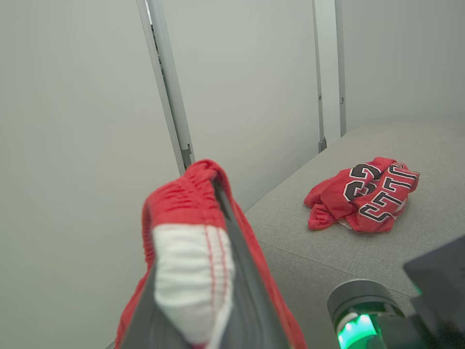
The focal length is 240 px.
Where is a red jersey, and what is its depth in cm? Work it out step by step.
Location: (364, 194)
Endpoints: (359, 232), (362, 163)
Size in pixels = sqrt((362 - 359)^2 + (232 - 163)^2) = 69 px
Actual size ≈ 12.9 cm
Distance from the camera = focal length * actual size / size in pixels = 240 * 12.9 / 69 = 44.9 cm
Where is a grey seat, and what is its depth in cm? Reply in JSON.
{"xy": [432, 227], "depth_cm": 38.6}
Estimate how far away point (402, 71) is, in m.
1.086
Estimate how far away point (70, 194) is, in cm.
53.0
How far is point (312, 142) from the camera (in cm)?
144.1
